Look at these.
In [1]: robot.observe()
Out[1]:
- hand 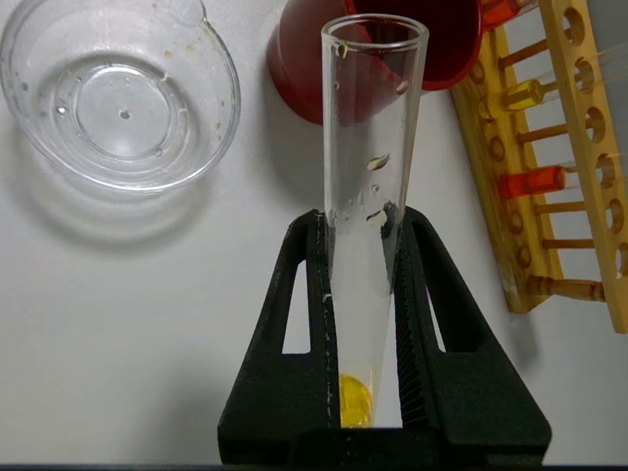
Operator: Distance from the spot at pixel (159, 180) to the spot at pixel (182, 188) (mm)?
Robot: 11 mm
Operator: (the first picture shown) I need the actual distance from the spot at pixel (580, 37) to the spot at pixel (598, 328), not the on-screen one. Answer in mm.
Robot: 285 mm
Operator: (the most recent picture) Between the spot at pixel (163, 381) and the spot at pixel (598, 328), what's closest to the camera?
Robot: the spot at pixel (163, 381)
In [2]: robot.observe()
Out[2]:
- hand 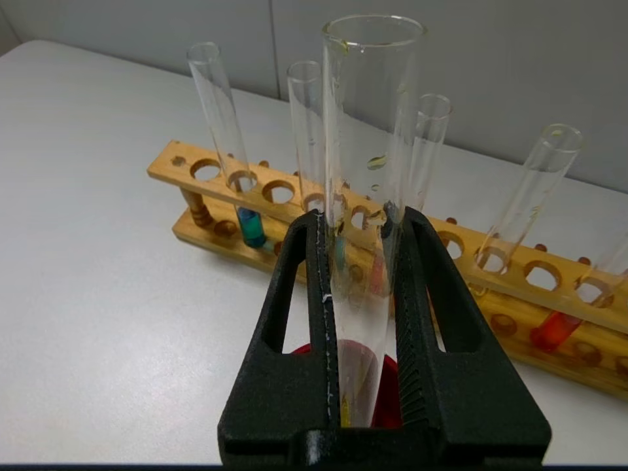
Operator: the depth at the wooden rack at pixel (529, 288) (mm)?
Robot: 248 mm
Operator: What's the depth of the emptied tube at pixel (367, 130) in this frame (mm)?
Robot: 100 mm
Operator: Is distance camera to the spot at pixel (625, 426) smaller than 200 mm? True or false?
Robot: false
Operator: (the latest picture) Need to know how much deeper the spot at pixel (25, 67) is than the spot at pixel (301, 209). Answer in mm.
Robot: 276 mm
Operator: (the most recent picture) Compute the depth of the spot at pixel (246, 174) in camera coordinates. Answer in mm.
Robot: 293 mm
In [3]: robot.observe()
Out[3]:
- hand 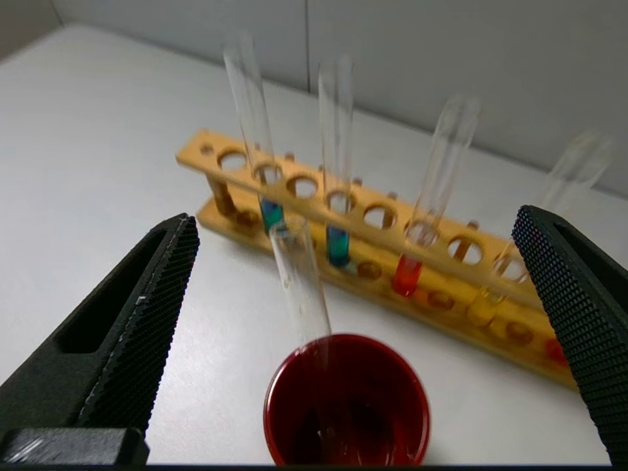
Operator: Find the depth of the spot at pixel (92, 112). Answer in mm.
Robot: 495 mm
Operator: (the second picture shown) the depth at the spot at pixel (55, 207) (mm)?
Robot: 407 mm
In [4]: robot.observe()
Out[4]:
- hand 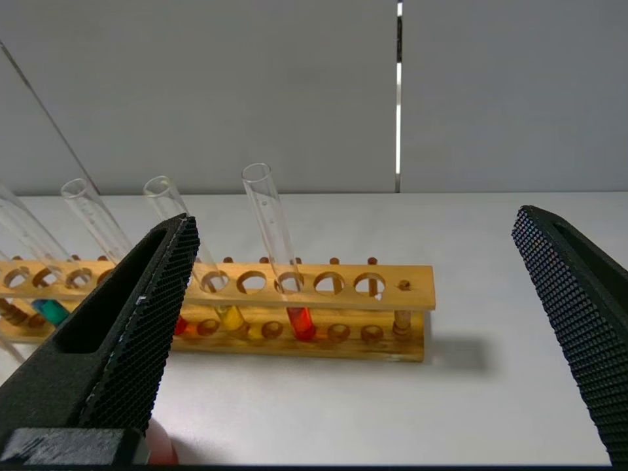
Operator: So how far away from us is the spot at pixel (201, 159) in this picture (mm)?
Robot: 513 mm
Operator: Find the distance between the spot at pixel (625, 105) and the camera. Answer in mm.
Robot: 386 mm
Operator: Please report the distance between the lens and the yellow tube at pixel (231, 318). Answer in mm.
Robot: 359 mm
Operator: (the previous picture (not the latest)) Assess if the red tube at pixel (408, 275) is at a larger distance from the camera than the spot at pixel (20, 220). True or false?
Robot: false
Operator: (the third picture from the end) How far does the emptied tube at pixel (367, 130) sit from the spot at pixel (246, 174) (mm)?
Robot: 203 mm
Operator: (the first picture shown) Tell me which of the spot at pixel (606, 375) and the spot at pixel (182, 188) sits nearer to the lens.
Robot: the spot at pixel (182, 188)
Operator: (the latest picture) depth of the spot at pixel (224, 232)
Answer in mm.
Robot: 491 mm
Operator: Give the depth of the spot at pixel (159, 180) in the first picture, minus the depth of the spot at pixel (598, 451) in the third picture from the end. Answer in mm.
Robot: -57 mm
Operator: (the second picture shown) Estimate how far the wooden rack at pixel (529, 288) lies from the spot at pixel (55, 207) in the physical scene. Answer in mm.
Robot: 409 mm
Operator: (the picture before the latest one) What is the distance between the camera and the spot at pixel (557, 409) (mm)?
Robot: 289 mm
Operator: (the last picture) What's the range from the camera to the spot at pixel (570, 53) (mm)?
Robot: 362 mm
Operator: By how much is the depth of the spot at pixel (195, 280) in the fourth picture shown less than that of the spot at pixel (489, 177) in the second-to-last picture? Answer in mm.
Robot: 91 mm
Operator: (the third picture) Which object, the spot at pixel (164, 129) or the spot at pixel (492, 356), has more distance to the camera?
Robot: the spot at pixel (164, 129)
